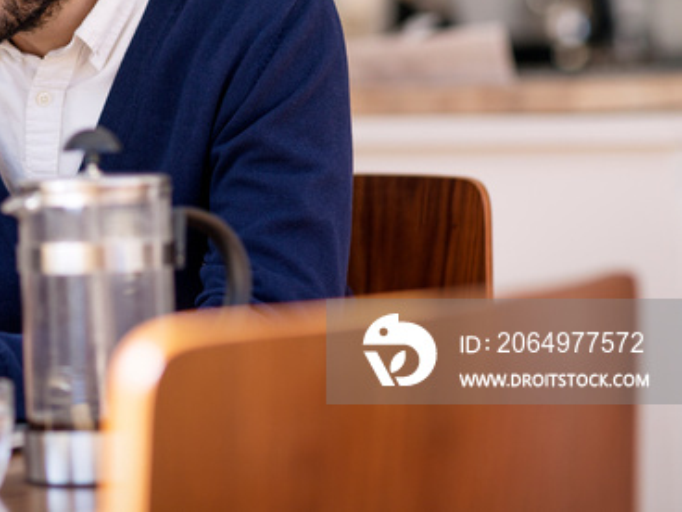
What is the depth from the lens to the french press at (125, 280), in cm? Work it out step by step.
Opposite edges: (96, 127), (96, 485)
Real size across the view ~ 18.3 cm
Size in pixels = 485 - 127 = 358 px
Focal length ~ 2950 px
Depth = focal length * real size / size in pixels = 2950 * 18.3 / 358 = 150.8 cm
